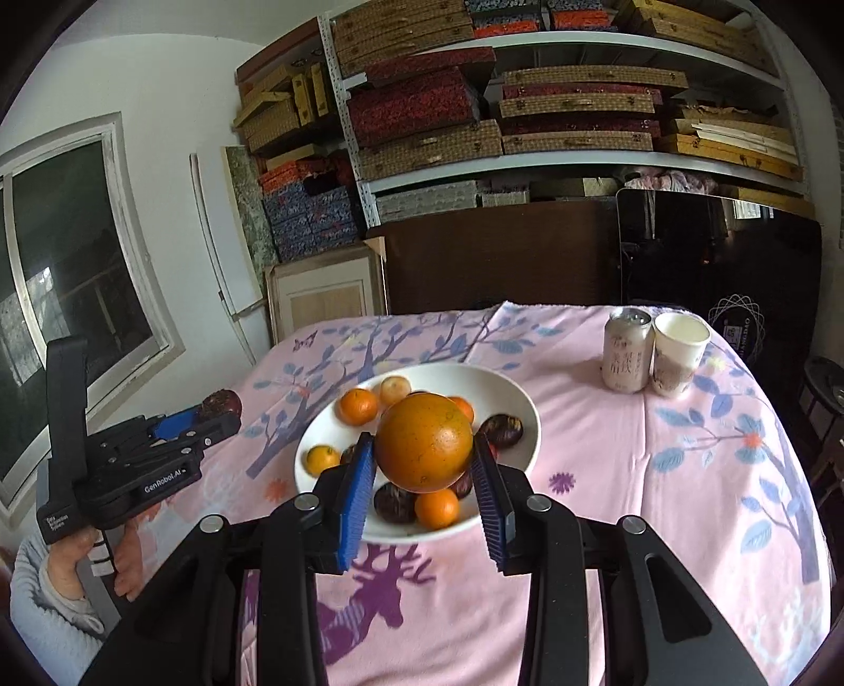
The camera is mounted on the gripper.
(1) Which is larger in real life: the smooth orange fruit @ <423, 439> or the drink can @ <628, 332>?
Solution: drink can
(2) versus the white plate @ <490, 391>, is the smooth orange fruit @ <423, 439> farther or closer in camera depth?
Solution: closer
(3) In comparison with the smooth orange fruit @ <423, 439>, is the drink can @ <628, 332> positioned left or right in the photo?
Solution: right
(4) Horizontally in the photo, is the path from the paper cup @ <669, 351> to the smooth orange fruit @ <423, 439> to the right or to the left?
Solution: left
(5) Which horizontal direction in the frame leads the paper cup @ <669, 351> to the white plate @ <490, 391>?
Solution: left
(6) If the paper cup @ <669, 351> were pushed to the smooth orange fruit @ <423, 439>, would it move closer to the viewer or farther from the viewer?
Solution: closer
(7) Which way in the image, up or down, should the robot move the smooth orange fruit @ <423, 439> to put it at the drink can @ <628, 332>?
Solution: up
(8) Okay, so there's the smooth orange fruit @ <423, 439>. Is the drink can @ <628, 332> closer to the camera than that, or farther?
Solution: farther
